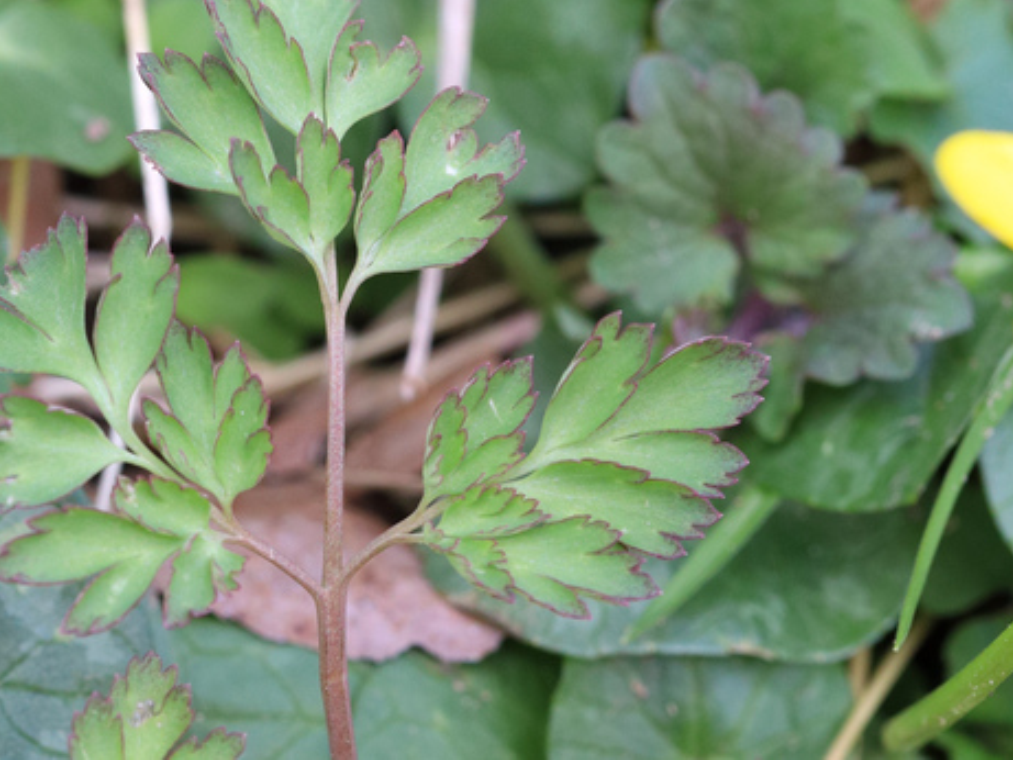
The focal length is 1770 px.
Q1. Looking at this photo, is the dark green leaf at pixel (748, 596) or the yellow flower at pixel (985, 181) farther from where the picture was taken?
A1. The dark green leaf.

Q2. How wide must the gripper open to fit around the green leaflet at pixel (587, 468)?
A2. About 1.7 cm.

Q3. Check the length of the green leaflet at pixel (587, 468).
A3. About 2.4 cm.

Q4. What's the camera's distance to the green leaflet at pixel (587, 468)?
A4. About 11.6 cm.

